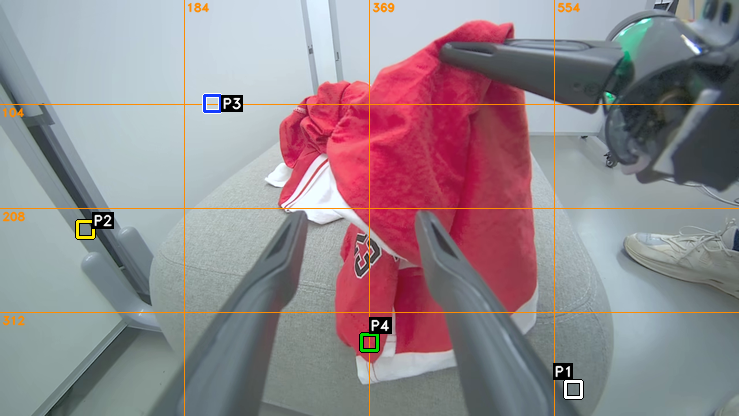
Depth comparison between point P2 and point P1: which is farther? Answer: point P2
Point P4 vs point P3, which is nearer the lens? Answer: point P4
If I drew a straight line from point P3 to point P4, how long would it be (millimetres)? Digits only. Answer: 826
